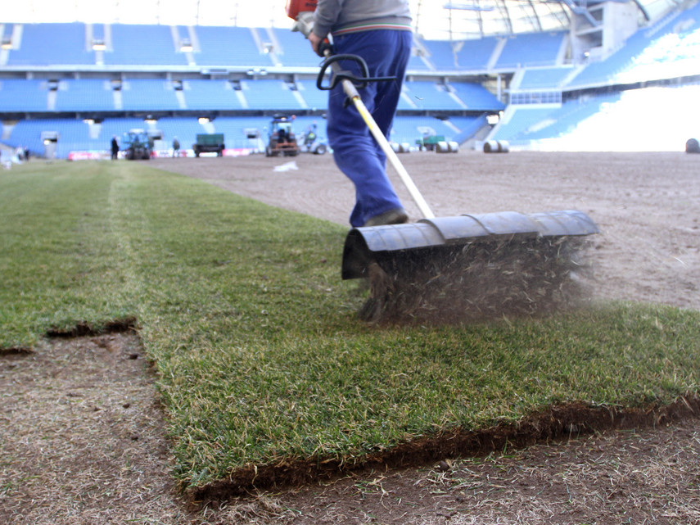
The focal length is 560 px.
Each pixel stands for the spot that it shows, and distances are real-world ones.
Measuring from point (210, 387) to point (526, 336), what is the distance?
3.09 ft

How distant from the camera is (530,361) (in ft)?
5.01

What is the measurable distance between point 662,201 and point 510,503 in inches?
185

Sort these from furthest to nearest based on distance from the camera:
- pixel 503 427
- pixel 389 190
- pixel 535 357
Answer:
1. pixel 389 190
2. pixel 535 357
3. pixel 503 427

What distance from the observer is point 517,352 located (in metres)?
1.59

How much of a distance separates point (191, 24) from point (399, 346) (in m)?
54.2

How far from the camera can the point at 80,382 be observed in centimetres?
170

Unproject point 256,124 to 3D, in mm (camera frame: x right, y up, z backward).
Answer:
(-7177, 10652, -43421)

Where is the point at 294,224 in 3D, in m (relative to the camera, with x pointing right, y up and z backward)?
(-0.45, 0.31, -4.57)

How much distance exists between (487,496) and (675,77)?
121ft

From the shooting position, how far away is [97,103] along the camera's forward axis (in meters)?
41.6

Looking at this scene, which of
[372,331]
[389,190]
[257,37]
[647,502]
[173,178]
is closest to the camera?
[647,502]

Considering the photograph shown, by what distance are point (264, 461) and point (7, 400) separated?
2.99ft

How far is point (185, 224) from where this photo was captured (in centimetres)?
474

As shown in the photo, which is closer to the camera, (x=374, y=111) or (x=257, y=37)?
(x=374, y=111)

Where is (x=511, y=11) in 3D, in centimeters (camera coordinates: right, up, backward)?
(1418, 2209, -4915)

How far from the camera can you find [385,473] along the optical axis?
1.16 meters

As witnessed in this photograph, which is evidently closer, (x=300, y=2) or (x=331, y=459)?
(x=331, y=459)

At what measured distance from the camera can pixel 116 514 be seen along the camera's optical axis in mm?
1072

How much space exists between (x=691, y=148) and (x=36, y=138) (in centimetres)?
3973

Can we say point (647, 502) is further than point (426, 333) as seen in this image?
No

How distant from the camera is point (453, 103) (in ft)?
151

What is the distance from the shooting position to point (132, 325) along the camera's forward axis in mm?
2203
